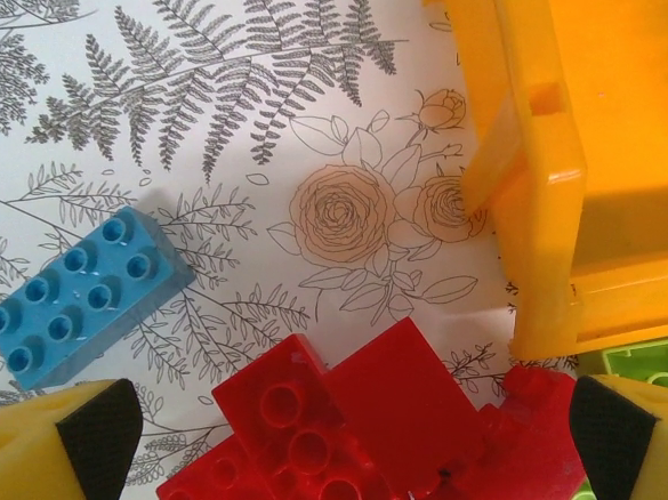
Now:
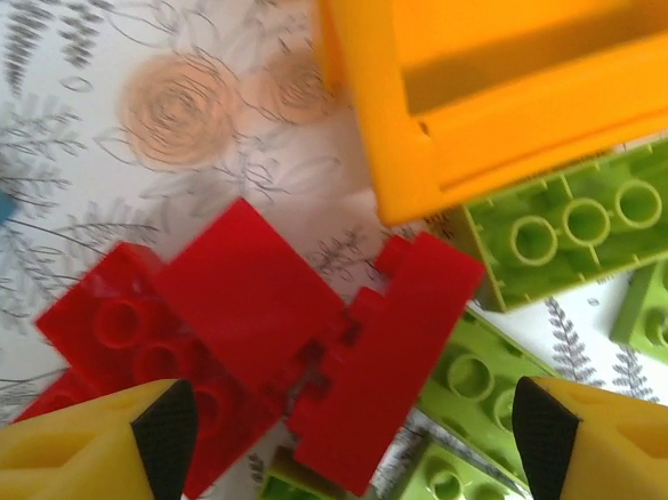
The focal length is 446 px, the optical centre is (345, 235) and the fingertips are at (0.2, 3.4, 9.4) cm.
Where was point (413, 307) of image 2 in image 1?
[552, 445]
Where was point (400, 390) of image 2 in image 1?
out of view
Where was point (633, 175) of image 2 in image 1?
out of view
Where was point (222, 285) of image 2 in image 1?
[382, 394]
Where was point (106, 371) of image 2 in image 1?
[265, 446]
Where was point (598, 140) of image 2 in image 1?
out of view
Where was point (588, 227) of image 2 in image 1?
out of view
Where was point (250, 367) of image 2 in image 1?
[398, 472]
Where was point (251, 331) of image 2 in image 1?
[403, 440]
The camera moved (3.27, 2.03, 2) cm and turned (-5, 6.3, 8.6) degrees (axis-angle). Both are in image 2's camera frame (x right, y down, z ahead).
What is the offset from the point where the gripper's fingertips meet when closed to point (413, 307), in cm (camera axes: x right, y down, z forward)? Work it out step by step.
Match in image 1: (552, 445)
Lens distortion: small
Without the rotation = (552, 445) rotated by (5, -6.3, -8.6) degrees = (513, 364)
Disparity in x = 513 − 413 = 100 px
Pixels from centre = 513 − 345 = 168 px
Depth = (focal length × move right − pixels from centre × move ahead) / disparity = (446 × 3.27 − 168 × 2) / 100 = (1458.42 − 336) / 100 = 1122.42 / 100 = 11.2 cm
Right of the camera = (x − centre x) × depth / focal length = (413 − 345) × 11.2 / 446 = 1.7 cm
Down from the camera = (y − centre y) × depth / focal length = (307 − 235) × 11.2 / 446 = 1.8 cm
Offset = (right, down, depth) − fingertips = (1.7, 1.8, 11.2) − (0.2, 3.4, 9.4) = (1.5, -1.6, 1.8) cm
Between the fingers? no
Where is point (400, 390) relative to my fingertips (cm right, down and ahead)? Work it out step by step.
Match in image 1: out of view, so can't triangulate
Depth by eye ≈ 10.8 cm
Right of the camera = (x − centre x) × depth / focal length = (400 − 345) × 10.8 / 446 = 1.3 cm
Down from the camera = (y − centre y) × depth / focal length = (390 − 235) × 10.8 / 446 = 3.8 cm
Offset = (right, down, depth) − fingertips = (1.3, 3.8, 10.8) − (0.2, 3.4, 9.4) = (1.1, 0.4, 1.4) cm
Between the fingers? maybe
